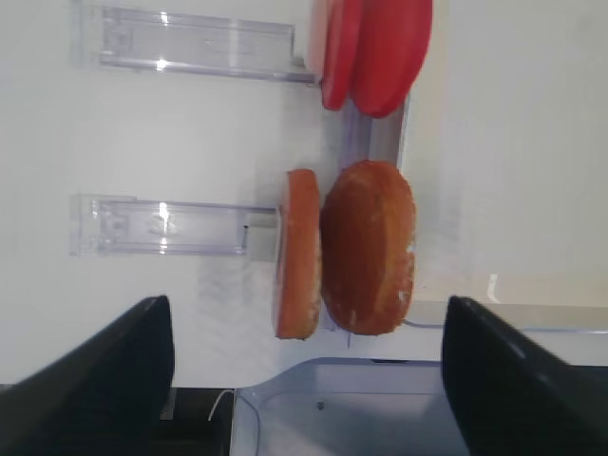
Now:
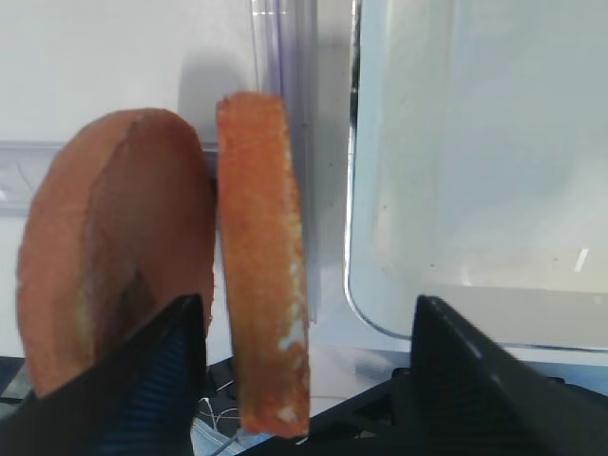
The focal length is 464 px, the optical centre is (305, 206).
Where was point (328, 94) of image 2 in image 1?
hidden
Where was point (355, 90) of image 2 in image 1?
hidden
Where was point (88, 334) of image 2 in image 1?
[319, 247]
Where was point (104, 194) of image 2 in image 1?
[317, 190]
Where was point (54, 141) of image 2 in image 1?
[204, 200]
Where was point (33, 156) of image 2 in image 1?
[186, 210]
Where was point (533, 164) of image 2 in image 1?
[474, 222]
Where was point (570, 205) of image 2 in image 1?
[495, 246]
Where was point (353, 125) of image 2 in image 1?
hidden
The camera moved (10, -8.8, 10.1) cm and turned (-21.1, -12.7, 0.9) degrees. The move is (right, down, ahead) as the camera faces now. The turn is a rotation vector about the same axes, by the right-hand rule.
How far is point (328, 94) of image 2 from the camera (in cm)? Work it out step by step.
Same point in image 1: hidden, so can't triangulate
Estimated depth ≈ 16.6 cm
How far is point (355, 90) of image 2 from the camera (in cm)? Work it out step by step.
Same point in image 1: hidden, so can't triangulate
Estimated depth ≈ 16.1 cm
